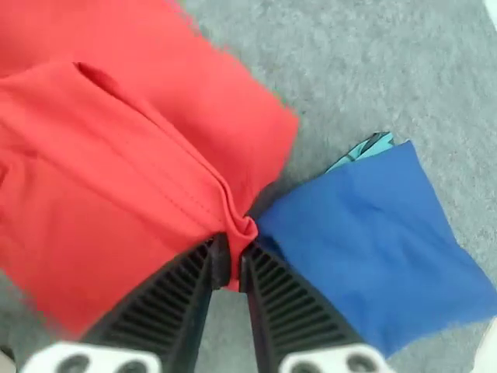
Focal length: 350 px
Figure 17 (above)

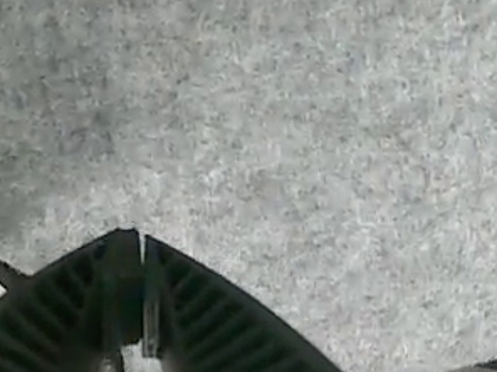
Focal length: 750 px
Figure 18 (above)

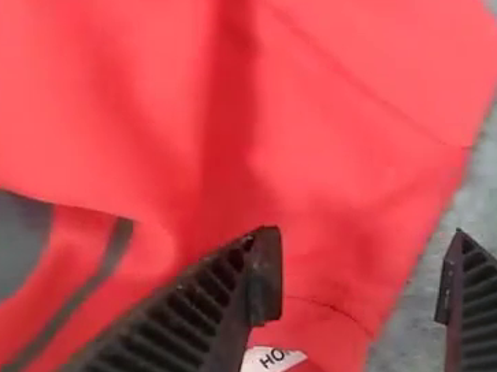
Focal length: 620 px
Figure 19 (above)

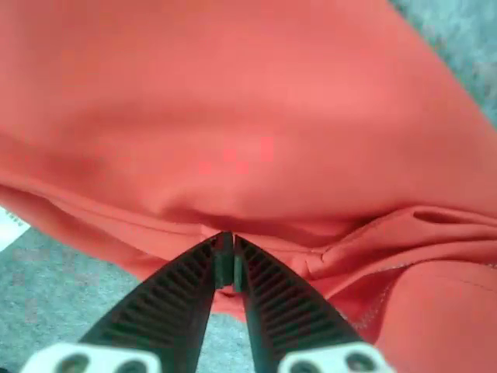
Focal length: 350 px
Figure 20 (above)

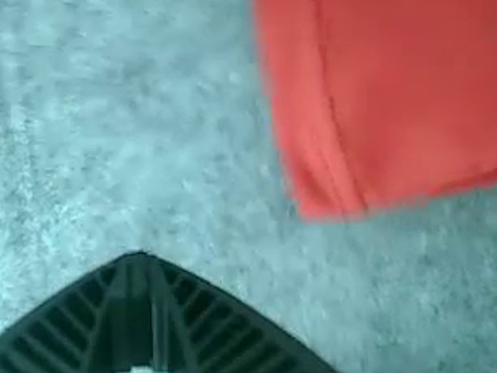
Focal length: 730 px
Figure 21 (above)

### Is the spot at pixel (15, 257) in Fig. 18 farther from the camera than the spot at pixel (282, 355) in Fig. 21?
Yes

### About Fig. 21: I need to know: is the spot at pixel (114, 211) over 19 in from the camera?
No

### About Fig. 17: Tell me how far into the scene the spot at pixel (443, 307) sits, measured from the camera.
10.7 in

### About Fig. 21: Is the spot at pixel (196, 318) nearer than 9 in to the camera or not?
Yes

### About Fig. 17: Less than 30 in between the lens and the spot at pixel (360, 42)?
Yes

